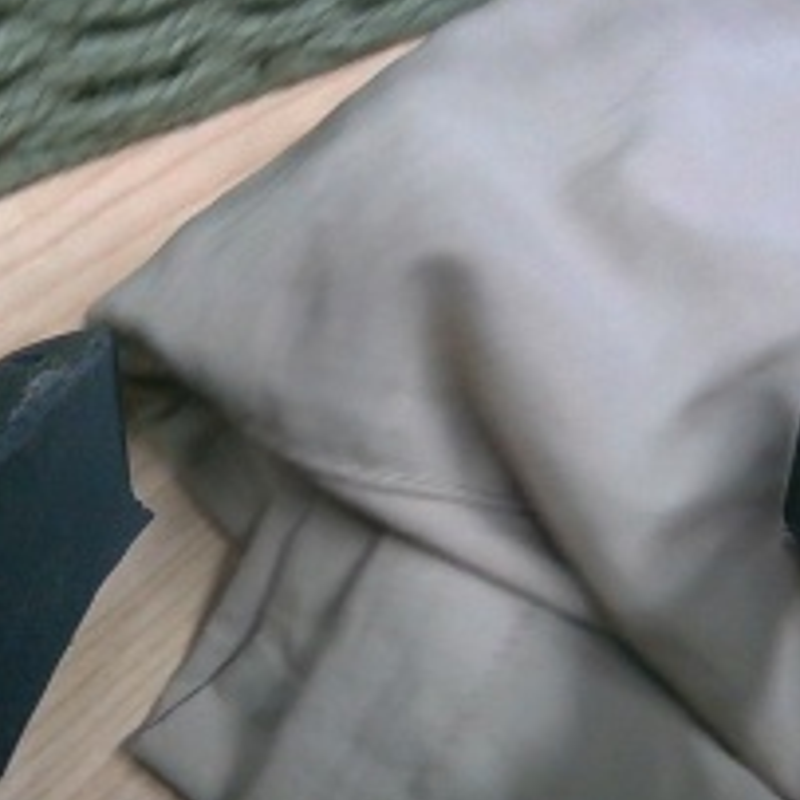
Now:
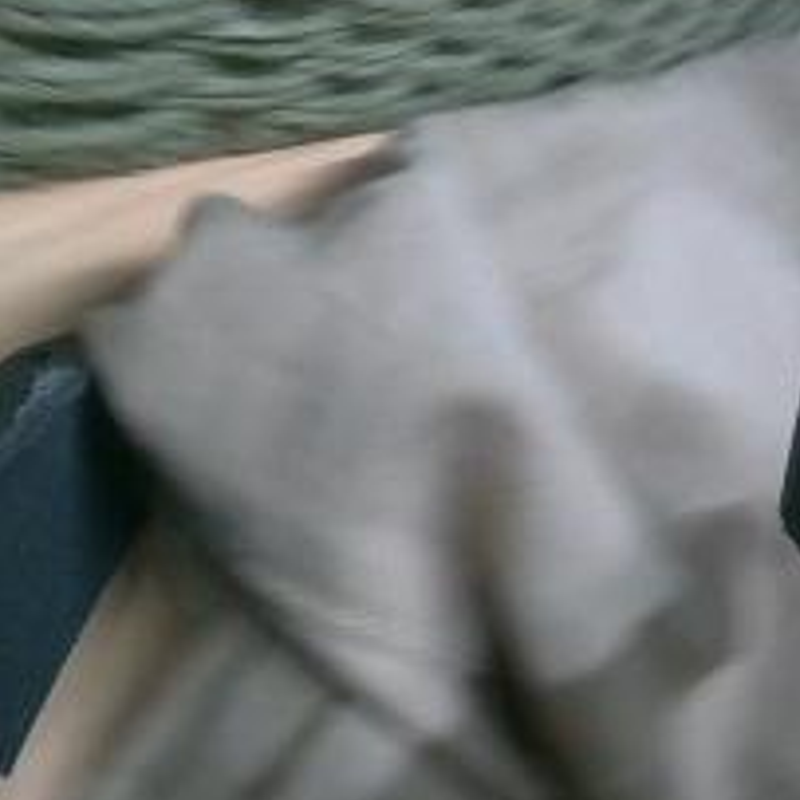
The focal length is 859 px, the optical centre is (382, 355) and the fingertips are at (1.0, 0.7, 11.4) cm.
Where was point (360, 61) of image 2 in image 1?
out of view
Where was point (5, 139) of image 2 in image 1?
[77, 116]
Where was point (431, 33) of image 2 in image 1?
out of view
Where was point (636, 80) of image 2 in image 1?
out of view
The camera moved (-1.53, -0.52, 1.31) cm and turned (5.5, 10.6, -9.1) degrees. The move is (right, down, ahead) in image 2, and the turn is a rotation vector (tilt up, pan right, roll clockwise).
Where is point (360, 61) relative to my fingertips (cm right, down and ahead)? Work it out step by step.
Match in image 1: out of view, so can't triangulate
Estimated depth ≈ 13.8 cm
Right of the camera = (x − centre x) × depth ÷ focal length = (360 − 382) × 13.8 ÷ 859 = -0.4 cm
Down from the camera = (y − centre y) × depth ÷ focal length = (61 − 355) × 13.8 ÷ 859 = -4.7 cm
From the fingertips = (right, down, depth) − fingertips = (-0.4, -4.7, 13.8) − (1.0, 0.7, 11.4) = (-1.4, -5.4, 2.4) cm
Between the fingers? no
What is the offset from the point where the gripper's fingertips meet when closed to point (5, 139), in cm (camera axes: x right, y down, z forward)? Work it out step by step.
Match in image 1: (77, 116)
Lens distortion: small
Without the rotation = (77, 116) rotated by (-5.5, -10.6, 9.1) degrees = (-66, 126)
Shift in x = -66 − 5 = -71 px
Pixels from centre = -66 − 382 = -448 px
Depth = (focal length × move right − pixels from centre × move ahead) ÷ shift = (859 × (-1.53) − (-448) × 1.31) ÷ (-71) = (-1314.27 − (-586.88)) ÷ (-71) = -727.39 ÷ (-71) = 10.2 cm
Right of the camera = (x − centre x) × depth ÷ focal length = (5 − 382) × 10.2 ÷ 859 = -4.5 cm
Down from the camera = (y − centre y) × depth ÷ focal length = (139 − 355) × 10.2 ÷ 859 = -2.6 cm
From the fingertips = (right, down, depth) − fingertips = (-4.5, -2.6, 10.2) − (1.0, 0.7, 11.4) = (-5.5, -3.3, -1.2) cm
Between the fingers? no
